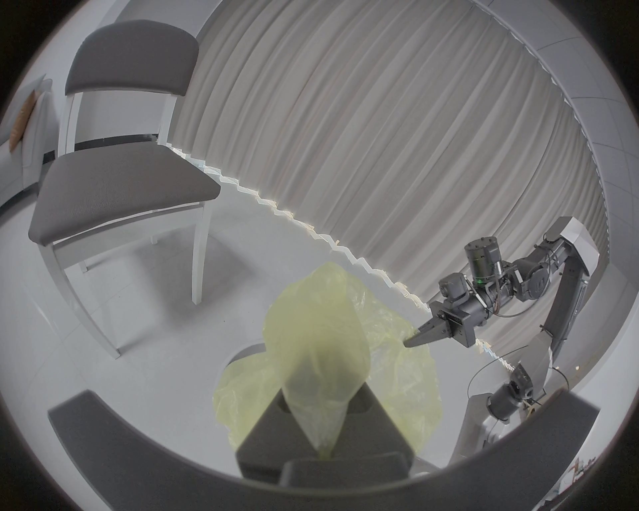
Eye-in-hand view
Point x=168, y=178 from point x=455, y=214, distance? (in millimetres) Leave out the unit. 1570
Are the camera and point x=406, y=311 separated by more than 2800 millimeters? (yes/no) No
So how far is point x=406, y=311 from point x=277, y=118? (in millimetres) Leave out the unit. 1811
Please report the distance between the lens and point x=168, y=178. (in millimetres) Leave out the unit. 256
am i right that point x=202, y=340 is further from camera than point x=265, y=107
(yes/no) No
